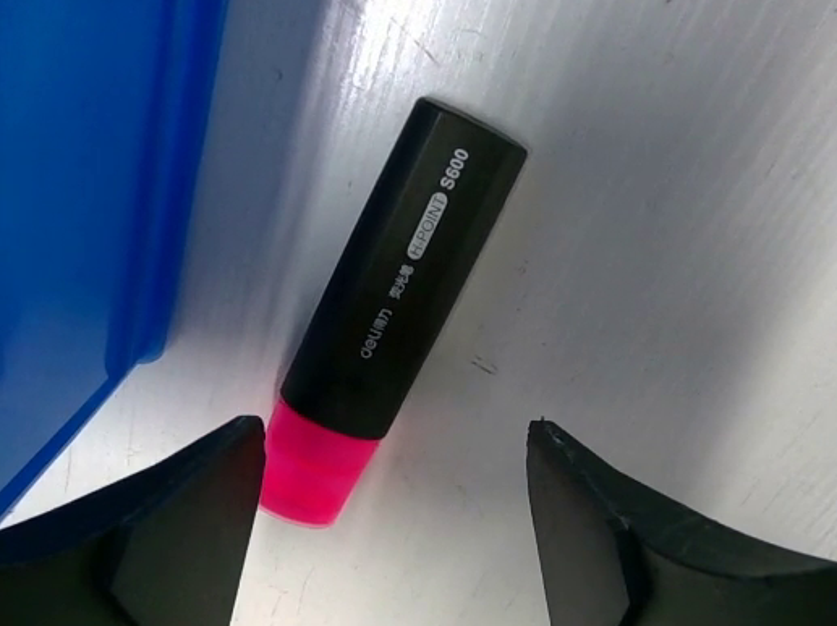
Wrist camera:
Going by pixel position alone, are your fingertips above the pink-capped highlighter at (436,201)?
No.
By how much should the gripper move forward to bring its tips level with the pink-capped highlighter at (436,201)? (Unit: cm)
Something like 2.0 cm.
